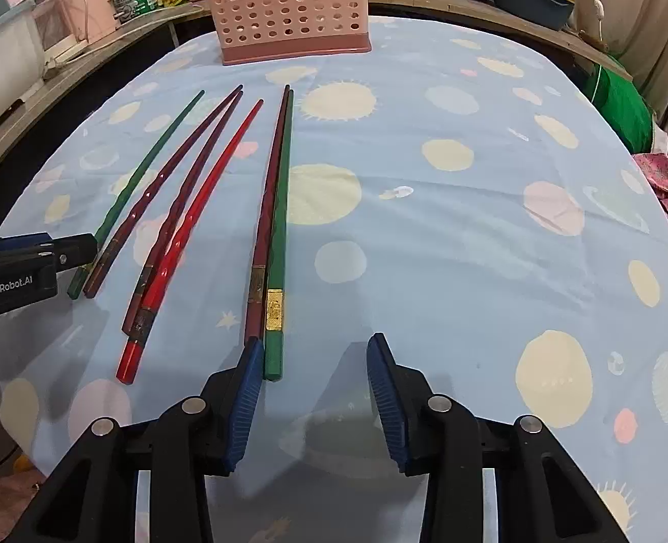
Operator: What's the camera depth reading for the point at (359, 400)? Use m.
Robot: It's roughly 0.117 m from the lens.
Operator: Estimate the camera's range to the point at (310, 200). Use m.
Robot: Estimated at 0.174 m.
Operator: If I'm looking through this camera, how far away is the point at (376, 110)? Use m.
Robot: Somewhere near 0.221 m.
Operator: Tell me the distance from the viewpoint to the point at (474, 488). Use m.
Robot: 0.050 m.
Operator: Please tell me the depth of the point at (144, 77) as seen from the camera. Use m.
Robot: That's 0.346 m.
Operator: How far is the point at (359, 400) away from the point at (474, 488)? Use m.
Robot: 0.070 m or so.
